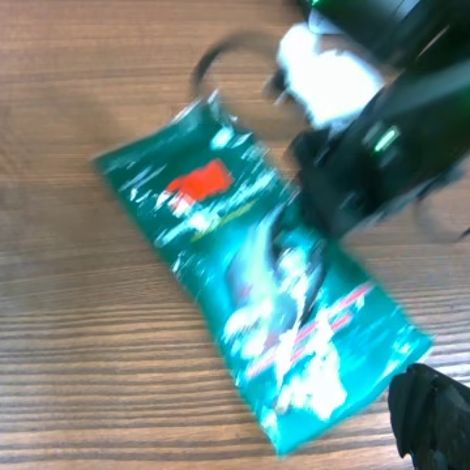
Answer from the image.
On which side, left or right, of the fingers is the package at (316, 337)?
Pretty sure it's right.
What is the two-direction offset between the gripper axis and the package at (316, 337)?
Go 8.4 cm to the right and 12.6 cm down.
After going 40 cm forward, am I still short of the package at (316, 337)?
no
